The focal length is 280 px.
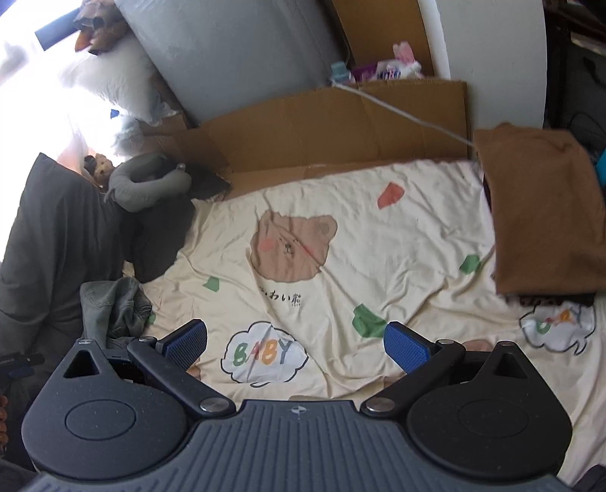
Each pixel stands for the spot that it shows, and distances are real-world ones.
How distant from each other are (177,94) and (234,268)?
59.0 cm

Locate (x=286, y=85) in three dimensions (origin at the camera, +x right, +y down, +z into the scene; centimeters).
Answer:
(-4.6, -43.5, 61.0)

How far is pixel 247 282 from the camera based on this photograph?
593 mm

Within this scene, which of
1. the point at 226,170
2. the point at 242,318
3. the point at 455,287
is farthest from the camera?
the point at 226,170

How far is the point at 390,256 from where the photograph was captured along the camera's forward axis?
51.2 cm

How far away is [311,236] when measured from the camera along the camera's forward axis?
1.989 ft

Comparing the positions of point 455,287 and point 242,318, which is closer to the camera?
point 455,287

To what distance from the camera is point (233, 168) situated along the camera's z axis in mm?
886

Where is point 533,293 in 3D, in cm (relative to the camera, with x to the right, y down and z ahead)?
(34.8, 5.3, 32.6)

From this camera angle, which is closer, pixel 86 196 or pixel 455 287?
pixel 455 287

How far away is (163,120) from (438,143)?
79.6 centimetres

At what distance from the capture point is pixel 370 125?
58.7 centimetres

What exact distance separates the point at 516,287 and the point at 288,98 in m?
0.62

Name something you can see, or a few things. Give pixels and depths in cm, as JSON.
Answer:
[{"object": "sheet", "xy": [379, 242], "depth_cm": 53.7}, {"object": "folded brown garment", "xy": [545, 212], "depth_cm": 32.0}]

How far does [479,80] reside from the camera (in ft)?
1.33

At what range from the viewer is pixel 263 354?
484 millimetres

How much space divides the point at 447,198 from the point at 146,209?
31.72 inches

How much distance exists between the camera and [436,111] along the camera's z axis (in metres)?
0.49
